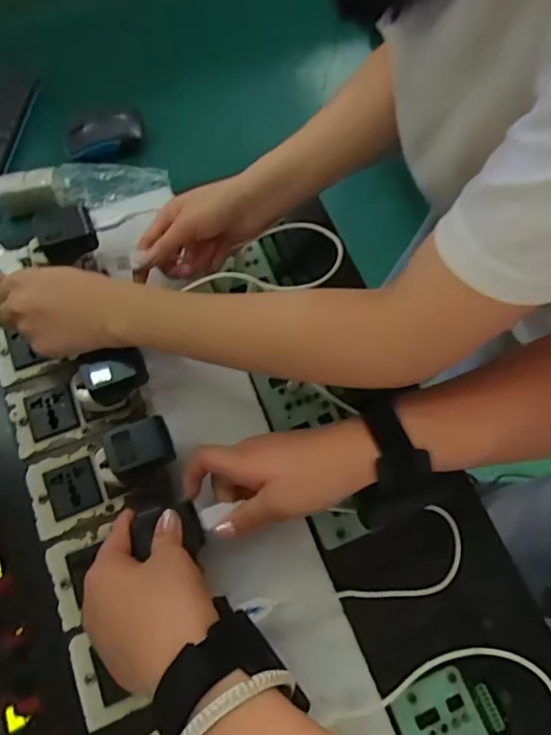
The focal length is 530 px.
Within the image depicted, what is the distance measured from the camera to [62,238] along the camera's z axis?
0.450 meters

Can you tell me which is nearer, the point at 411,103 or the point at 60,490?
the point at 411,103

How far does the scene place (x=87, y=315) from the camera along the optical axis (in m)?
0.382

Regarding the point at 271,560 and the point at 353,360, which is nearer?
the point at 353,360

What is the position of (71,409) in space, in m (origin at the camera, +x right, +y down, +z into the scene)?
(-0.177, 0.036, 0.451)

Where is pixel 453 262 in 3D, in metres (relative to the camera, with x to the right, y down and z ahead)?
(0.089, -0.052, 0.268)

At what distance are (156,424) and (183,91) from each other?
83.5cm

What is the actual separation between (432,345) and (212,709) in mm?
220

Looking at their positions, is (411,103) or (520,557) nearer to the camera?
(411,103)

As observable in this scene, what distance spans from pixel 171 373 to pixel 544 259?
308 millimetres

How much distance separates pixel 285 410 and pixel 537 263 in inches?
10.60

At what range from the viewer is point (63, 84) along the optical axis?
0.983 meters

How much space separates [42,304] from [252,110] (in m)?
0.829

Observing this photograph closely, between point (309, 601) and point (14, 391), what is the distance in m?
0.306

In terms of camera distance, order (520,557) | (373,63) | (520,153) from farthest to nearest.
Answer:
(520,557)
(373,63)
(520,153)

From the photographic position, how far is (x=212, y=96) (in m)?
1.028

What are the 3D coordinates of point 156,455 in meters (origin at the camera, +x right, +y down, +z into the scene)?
(-0.090, 0.067, 0.396)

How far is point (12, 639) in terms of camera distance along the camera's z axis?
1.418 ft

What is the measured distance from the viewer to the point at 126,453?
1.290ft

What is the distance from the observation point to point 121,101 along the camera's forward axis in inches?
40.06

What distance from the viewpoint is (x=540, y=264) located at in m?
0.243

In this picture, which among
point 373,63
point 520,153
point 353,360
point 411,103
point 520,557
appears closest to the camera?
point 520,153

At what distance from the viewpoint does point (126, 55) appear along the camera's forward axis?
922mm
